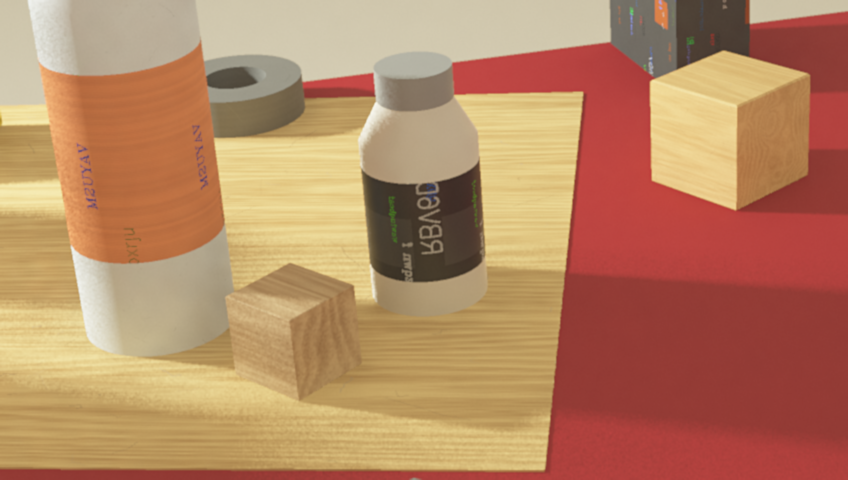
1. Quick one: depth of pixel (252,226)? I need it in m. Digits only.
0.778
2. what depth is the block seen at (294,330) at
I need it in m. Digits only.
0.628
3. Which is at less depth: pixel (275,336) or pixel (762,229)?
pixel (275,336)
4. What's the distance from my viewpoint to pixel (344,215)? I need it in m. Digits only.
0.782
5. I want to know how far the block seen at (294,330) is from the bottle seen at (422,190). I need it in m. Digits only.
0.079
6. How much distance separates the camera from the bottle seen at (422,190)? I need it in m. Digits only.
0.668
